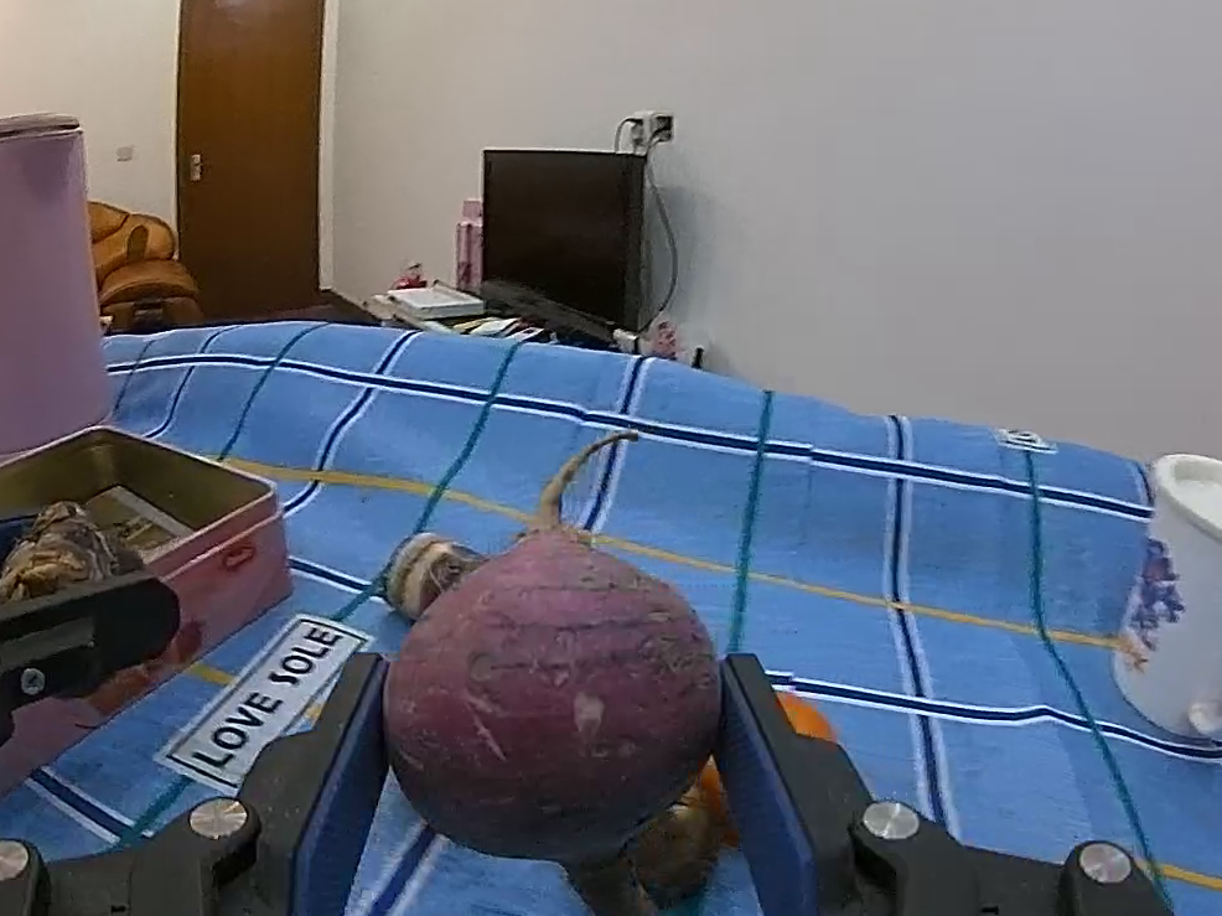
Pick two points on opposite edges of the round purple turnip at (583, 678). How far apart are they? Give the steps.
True span ≈ 4.2 cm
Opposite edges: (474, 572), (690, 782)
Span in pixels = √((690 − 474)² + (782 − 572)²) = 301 px
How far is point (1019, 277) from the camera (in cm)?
109.7
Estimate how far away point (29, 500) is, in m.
0.322
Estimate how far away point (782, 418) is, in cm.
39.7
